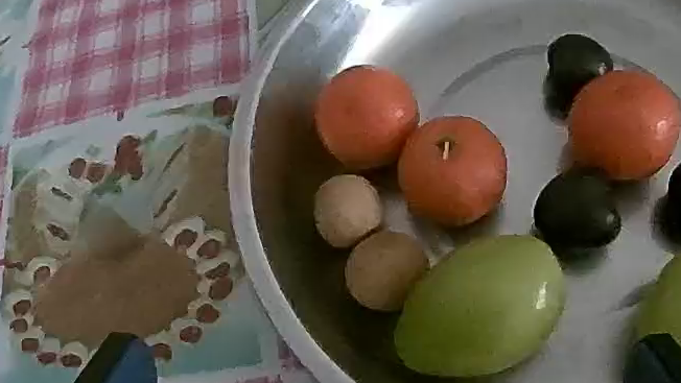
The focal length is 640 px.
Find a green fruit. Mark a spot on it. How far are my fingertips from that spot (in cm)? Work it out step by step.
Where the fingertips would meet: at (390, 343), depth ≈ 12.9 cm
Green fruit: at (490, 304), depth ≈ 17.3 cm
Ahead = object depth − fingertip depth = 17.3 − 12.9 = 4.4 cm
Right of the fingertips ≈ 2.8 cm
Down from the fingertips ≈ 0.1 cm
Straight-line distance = √(ahead² + right² + down²) = √(4.4² + 2.8² + 0.1²) = 5.2 cm
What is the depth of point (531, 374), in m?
0.188
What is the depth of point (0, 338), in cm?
21.3
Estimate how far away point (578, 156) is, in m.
0.212
